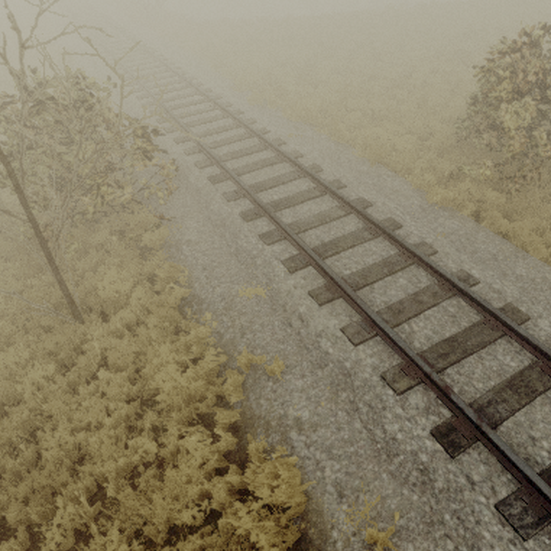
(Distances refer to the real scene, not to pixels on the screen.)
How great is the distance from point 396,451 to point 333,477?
2.68 feet

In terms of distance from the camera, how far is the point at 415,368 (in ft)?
20.3

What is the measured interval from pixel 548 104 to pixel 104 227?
10500mm

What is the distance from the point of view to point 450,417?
5578 millimetres

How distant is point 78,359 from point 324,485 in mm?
4473

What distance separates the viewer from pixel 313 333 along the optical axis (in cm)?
718

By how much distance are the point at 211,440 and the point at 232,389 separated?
784mm

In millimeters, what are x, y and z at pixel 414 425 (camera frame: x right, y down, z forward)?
(1741, 1860, 5638)

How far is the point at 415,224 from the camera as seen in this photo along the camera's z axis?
29.5 feet

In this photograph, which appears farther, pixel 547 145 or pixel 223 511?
pixel 547 145

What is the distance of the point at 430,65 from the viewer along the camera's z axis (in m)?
18.1

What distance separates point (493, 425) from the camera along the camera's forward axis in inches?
212

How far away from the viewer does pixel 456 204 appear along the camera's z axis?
9745mm

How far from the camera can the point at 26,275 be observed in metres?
10.0

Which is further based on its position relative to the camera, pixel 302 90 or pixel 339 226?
pixel 302 90

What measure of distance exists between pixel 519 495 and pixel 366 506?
1.64m

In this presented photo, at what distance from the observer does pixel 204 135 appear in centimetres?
1378

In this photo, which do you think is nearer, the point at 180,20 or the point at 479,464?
the point at 479,464

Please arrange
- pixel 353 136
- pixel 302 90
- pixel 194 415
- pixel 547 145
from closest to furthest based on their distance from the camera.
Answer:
pixel 194 415 < pixel 547 145 < pixel 353 136 < pixel 302 90

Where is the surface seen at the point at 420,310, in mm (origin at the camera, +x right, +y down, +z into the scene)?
(2286, 540, 7049)

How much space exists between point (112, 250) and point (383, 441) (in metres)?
7.01

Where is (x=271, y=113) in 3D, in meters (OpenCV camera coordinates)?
(-0.08, -5.37, 15.23)

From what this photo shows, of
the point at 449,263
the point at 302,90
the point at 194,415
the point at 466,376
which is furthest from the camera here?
the point at 302,90
